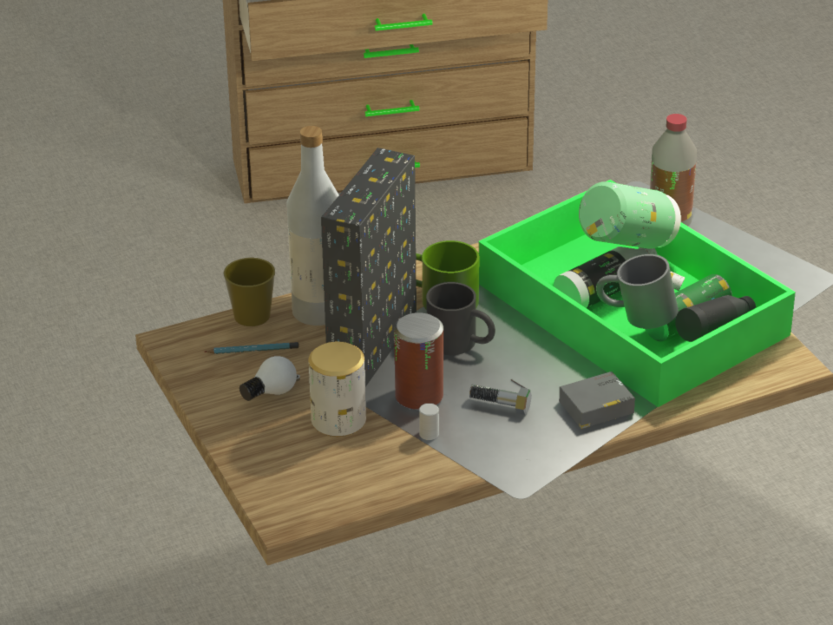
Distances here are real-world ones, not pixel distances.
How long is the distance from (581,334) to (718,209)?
1.550m

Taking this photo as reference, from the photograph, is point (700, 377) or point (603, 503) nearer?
point (700, 377)

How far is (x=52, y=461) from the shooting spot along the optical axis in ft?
13.080

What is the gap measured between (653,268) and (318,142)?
0.500 metres

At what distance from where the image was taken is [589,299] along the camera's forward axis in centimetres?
321.4

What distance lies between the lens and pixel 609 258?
10.648ft

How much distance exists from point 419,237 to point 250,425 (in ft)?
5.111

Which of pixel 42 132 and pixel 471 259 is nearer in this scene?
pixel 471 259

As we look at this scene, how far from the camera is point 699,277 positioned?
3299mm

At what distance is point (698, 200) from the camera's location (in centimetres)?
465.2

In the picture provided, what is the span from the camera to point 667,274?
3.091m

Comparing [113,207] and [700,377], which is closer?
[700,377]

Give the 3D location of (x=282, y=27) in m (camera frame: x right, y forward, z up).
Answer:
(-0.254, 4.270, 0.541)

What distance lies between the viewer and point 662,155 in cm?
334.7

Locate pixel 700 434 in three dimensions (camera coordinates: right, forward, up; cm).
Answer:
(50.9, 403.2, -21.8)

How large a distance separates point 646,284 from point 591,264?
17.1 cm

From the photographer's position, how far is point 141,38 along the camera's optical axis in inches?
206.01
